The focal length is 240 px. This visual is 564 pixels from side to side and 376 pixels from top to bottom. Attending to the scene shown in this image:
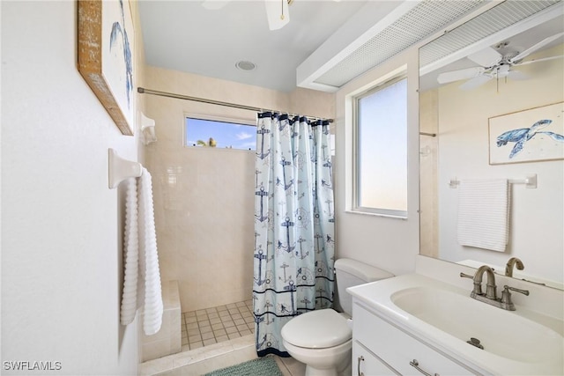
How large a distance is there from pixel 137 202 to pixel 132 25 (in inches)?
37.1

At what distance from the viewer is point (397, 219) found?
1.64 metres

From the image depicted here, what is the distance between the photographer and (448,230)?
136 centimetres

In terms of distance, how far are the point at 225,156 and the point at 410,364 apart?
2.37m

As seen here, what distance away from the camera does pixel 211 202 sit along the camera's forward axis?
265 cm

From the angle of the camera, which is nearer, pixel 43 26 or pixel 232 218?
pixel 43 26

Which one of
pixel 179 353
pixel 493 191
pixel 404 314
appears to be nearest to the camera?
pixel 404 314

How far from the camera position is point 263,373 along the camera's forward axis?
5.57 feet

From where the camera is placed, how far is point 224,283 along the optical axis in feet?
8.89

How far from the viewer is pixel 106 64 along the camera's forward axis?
0.52m

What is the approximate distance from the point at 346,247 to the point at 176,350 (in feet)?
5.15

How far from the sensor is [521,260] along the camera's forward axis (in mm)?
1072

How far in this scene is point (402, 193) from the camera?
1.70 m

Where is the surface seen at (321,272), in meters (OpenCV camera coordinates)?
(0.37, 0.79, 2.24)

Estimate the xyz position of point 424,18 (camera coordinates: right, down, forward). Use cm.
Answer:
(78, -93, 131)

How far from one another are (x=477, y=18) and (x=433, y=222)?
1.09 metres

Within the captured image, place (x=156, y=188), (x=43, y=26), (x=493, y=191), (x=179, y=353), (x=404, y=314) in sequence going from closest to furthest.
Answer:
(x=43, y=26) < (x=404, y=314) < (x=493, y=191) < (x=179, y=353) < (x=156, y=188)

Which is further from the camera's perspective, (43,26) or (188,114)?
(188,114)

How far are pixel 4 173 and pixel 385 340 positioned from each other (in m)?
1.29

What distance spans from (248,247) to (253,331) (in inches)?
35.2

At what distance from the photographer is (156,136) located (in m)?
2.41

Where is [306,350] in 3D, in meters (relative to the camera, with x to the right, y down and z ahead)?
(0.14, 0.96, 1.41)

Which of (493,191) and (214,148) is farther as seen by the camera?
(214,148)
